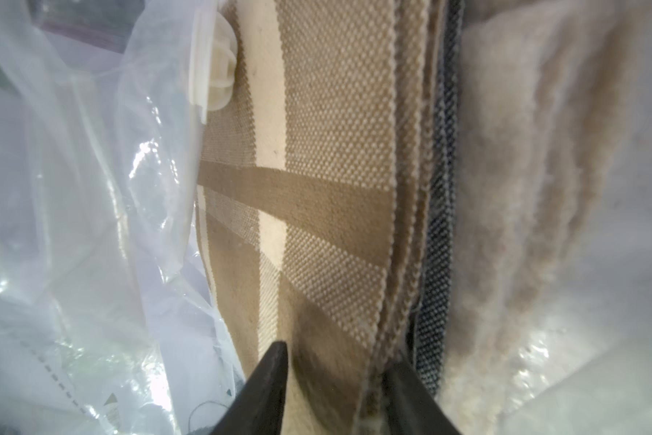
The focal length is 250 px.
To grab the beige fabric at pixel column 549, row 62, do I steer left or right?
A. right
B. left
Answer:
A.
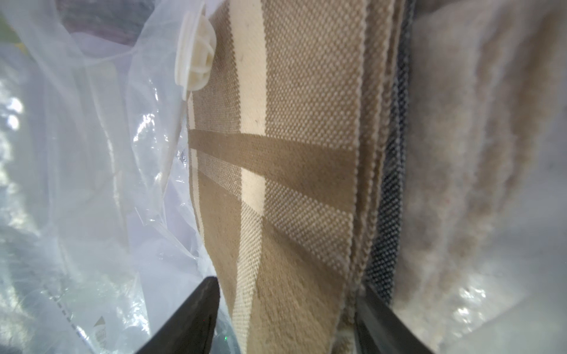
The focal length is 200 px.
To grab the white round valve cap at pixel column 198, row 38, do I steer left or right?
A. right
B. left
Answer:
B.
